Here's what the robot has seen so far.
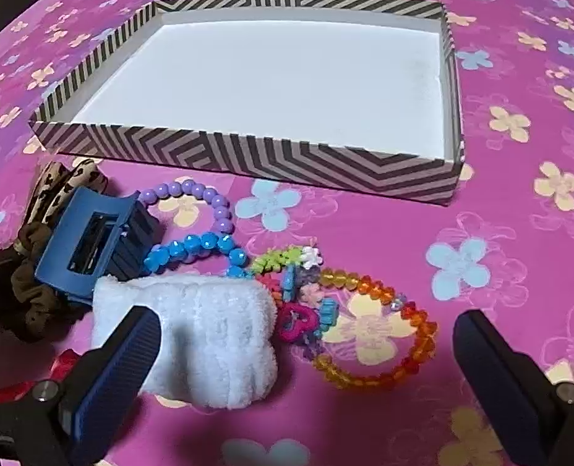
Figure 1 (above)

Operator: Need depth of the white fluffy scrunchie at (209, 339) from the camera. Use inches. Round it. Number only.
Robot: 5
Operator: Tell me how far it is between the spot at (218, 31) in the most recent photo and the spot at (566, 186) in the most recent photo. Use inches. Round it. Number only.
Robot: 14
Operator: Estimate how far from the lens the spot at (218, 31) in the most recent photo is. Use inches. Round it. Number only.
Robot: 14
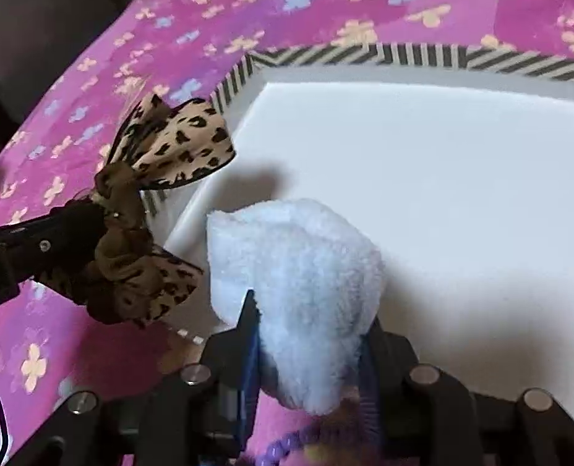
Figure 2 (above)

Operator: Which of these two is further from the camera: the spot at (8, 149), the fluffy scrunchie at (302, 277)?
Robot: spot at (8, 149)
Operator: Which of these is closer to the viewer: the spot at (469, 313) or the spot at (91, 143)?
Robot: spot at (469, 313)
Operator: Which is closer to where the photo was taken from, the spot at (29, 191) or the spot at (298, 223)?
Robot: spot at (298, 223)
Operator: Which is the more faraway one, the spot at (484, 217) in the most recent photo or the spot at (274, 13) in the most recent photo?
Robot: spot at (274, 13) in the most recent photo
